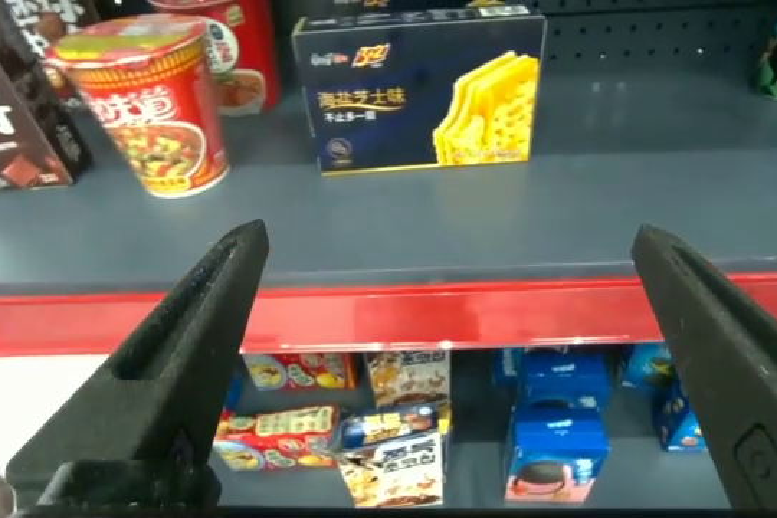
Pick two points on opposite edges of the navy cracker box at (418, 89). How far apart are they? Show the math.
Physical size ≈ 14.8 cm
Endpoints: (305, 97), (537, 81)
Size in the image = √((537 − 305)² + (97 − 81)²) = 233 px
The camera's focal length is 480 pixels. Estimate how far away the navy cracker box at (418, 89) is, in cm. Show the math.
Distance from the camera = focal length × physical size ÷ size in the image = 480 × 14.8 ÷ 233 = 30.5 cm
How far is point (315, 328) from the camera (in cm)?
26.6
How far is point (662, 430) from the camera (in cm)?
57.8
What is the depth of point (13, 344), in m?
0.27
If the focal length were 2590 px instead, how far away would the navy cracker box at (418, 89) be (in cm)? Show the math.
Distance from the camera = focal length × physical size ÷ size in the image = 2590 × 14.8 ÷ 233 = 164.5 cm
